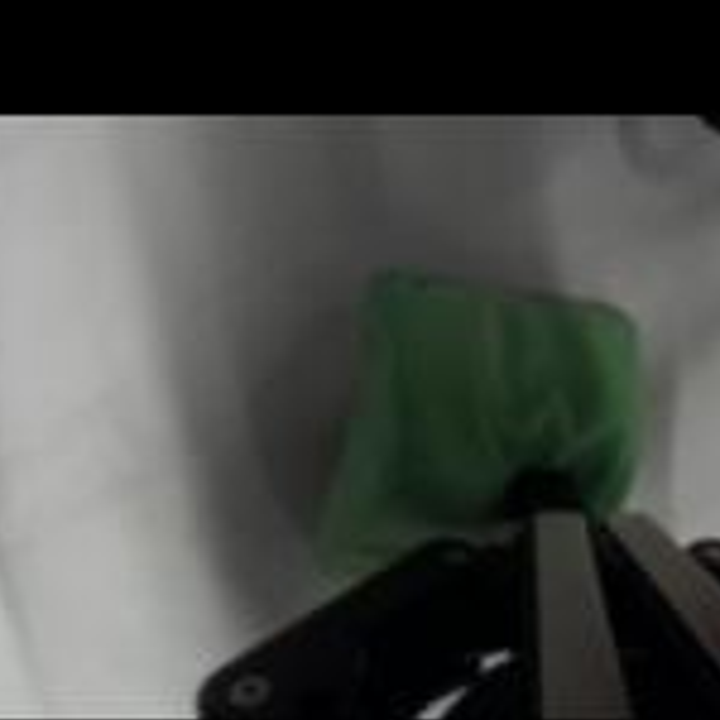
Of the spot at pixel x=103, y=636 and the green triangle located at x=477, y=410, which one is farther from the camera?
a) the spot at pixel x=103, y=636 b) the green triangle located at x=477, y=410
a) the spot at pixel x=103, y=636
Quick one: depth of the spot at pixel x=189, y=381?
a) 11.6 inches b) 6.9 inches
b) 6.9 inches
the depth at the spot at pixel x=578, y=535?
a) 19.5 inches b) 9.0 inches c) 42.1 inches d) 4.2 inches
d) 4.2 inches
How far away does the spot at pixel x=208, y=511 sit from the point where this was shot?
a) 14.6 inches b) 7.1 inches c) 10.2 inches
b) 7.1 inches
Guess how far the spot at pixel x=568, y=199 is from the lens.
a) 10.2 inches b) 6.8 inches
b) 6.8 inches
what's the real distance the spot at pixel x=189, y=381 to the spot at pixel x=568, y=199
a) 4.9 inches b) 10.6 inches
a) 4.9 inches
